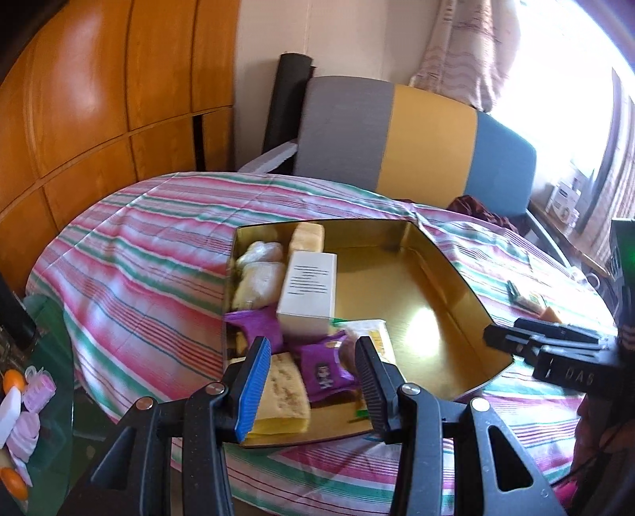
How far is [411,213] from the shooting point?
0.489 metres

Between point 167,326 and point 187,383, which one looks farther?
point 167,326

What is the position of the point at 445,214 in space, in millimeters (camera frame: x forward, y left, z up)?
(552, -344, 162)

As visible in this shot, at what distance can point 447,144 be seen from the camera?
0.785m

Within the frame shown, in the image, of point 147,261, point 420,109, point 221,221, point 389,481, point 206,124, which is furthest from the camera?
point 206,124

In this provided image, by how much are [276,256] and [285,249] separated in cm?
4.0

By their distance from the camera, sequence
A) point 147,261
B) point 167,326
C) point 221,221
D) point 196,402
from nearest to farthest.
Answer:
point 196,402 → point 167,326 → point 147,261 → point 221,221

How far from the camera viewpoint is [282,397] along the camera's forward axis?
0.174 m

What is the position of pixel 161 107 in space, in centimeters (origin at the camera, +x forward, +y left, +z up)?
(65.8, 60.2, 67.8)

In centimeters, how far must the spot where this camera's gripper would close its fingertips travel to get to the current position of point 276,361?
9.3

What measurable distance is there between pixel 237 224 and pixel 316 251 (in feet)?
0.659

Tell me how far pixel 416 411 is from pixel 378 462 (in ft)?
0.507

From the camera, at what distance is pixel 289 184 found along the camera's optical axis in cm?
53.7

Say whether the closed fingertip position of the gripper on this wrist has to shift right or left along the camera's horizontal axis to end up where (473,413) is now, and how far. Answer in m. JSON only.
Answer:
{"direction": "right", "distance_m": 0.053}

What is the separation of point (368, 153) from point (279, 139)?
43.0 centimetres

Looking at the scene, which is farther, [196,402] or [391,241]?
[391,241]

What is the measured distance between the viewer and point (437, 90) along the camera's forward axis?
0.774 meters

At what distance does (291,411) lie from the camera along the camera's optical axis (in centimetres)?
16.5

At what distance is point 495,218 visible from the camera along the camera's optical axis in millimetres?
637

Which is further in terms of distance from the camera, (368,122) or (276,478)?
(368,122)

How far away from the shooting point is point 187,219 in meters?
0.427

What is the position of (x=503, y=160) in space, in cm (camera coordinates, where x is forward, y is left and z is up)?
(73.0, -83.7, 51.0)

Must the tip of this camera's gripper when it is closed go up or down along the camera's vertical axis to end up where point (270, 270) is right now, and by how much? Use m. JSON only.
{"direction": "up", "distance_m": 0.042}

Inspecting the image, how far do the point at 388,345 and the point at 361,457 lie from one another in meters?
0.113

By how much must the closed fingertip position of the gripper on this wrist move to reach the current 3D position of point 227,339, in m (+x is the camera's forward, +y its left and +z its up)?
(0.066, 0.073, -0.018)

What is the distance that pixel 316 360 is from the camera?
0.673ft

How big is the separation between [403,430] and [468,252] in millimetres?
457
